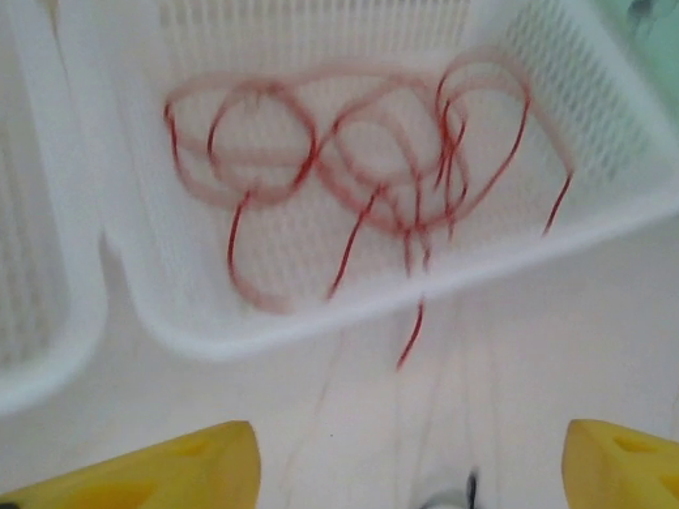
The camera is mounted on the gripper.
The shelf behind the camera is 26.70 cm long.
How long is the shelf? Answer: The shelf is 26.70 cm long.
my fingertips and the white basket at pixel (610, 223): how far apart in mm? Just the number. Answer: 249
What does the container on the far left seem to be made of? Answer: It seems to be made of plastic.
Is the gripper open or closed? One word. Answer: Open
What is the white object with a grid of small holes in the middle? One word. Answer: Basket
